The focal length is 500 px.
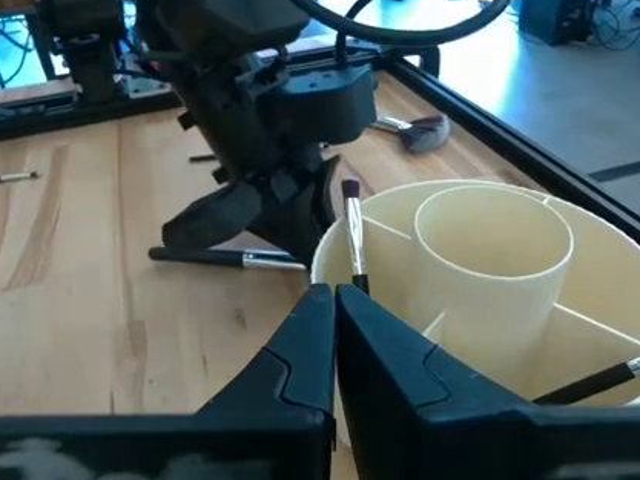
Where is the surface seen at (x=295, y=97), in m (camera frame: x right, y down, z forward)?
(-0.014, -0.080, 0.276)

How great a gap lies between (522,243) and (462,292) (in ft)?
0.16

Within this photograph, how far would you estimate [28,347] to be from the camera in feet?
1.03

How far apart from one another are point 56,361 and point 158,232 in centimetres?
13.4

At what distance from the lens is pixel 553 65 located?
9.353 ft

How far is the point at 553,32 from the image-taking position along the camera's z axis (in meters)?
3.04

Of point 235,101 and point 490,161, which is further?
point 490,161

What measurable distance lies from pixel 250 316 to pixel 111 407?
0.10m

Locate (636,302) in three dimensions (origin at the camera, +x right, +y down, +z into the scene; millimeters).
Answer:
(138, 27, 225)

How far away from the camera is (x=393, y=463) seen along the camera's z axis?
0.07 m

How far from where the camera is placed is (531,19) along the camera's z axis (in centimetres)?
315.8

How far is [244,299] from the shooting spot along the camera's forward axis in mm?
343

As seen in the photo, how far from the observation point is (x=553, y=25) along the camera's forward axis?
3018 mm

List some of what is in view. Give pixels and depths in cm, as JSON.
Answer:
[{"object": "slim brush", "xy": [227, 259], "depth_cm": 36.4}, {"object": "cream holder", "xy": [498, 284], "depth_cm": 18.9}]

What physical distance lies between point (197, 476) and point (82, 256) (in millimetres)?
393

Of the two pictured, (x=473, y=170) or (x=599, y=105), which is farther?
(x=599, y=105)

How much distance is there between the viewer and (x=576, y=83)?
8.694 feet

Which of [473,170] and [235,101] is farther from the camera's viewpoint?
[473,170]
